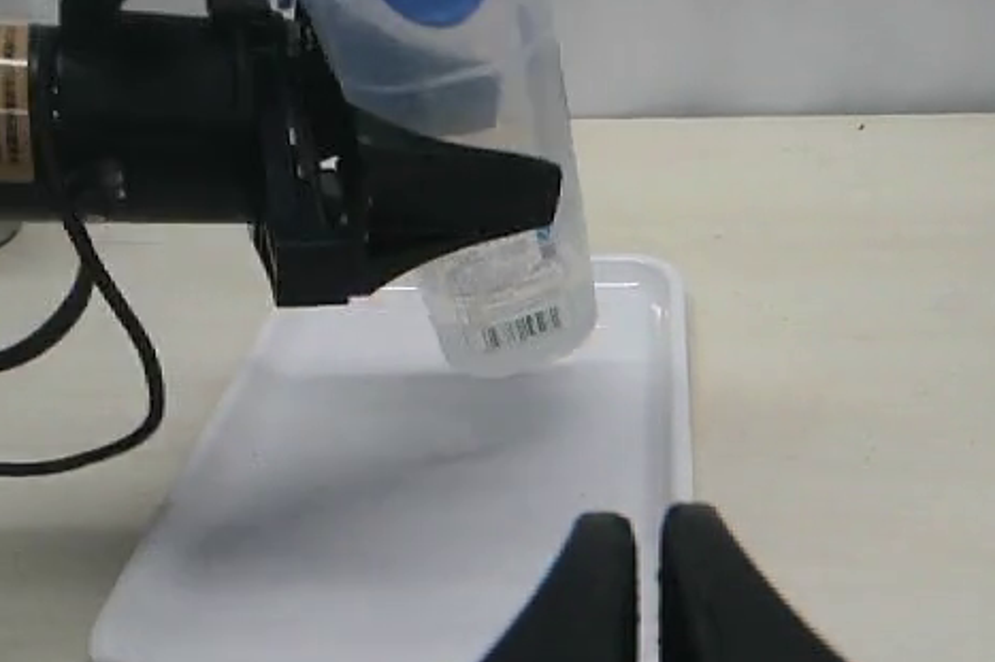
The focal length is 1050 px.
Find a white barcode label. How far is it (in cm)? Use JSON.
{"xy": [514, 331], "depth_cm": 35.4}
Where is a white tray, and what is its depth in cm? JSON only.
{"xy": [373, 505], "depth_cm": 40.4}
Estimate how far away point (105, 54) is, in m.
0.270
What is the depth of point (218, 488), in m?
0.411
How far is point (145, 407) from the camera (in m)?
0.460
